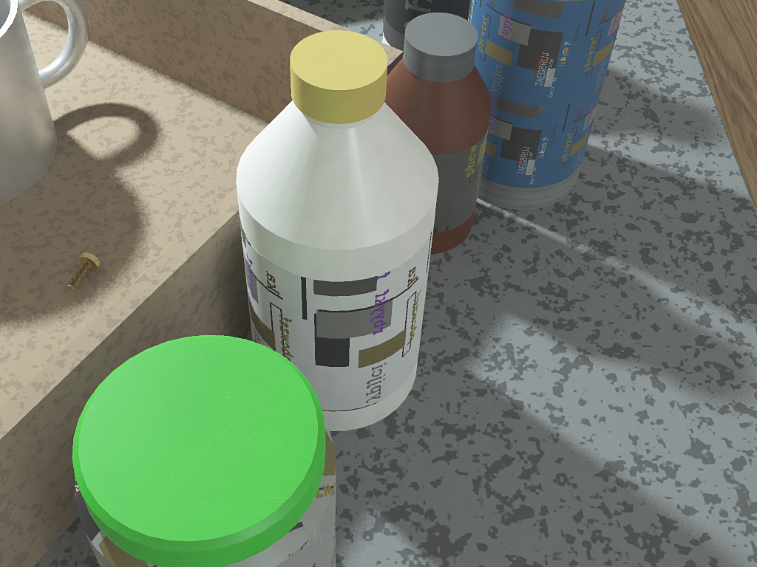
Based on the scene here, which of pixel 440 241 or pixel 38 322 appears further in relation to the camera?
pixel 440 241

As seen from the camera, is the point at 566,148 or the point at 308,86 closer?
the point at 308,86

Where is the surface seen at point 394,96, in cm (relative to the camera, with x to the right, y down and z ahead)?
(0.7, -7.9, 40.5)

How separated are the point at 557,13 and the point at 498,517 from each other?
205 millimetres

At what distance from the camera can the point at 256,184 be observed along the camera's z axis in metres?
0.316

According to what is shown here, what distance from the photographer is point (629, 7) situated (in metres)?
0.599

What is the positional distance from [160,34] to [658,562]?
0.360 m

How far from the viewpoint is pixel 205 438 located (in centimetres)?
26.3

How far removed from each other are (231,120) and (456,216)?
14.4 cm

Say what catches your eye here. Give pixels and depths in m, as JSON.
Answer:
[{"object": "jar", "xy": [206, 461], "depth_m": 0.259}, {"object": "bolt", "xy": [86, 266], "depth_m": 0.434}]

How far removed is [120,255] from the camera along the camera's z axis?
447 millimetres

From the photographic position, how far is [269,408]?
0.270 meters

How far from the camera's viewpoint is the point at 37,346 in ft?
1.351

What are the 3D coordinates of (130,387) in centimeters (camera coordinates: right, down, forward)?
(-7.1, 3.0, 27.3)

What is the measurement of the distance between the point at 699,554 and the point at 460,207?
17.9 centimetres

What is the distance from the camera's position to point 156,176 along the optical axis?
0.482m

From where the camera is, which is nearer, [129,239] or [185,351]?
[185,351]

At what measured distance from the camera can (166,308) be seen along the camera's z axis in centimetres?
35.5
